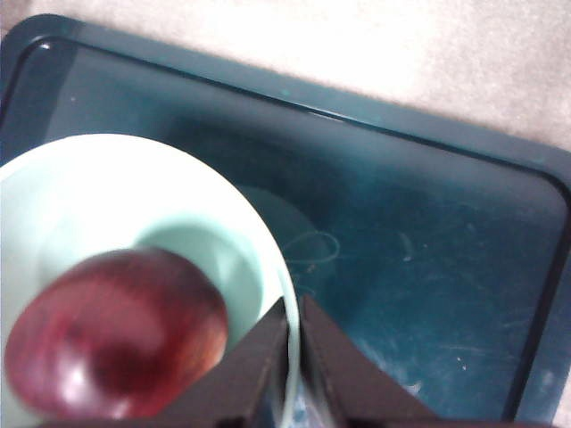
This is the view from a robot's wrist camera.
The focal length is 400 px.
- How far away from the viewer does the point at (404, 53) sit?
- 16.2 cm.
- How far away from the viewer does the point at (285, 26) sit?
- 17.1 cm.
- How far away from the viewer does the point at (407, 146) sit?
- 15.6 cm.
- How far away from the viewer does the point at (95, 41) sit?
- 18.0 cm.
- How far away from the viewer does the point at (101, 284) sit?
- 11.1 cm.
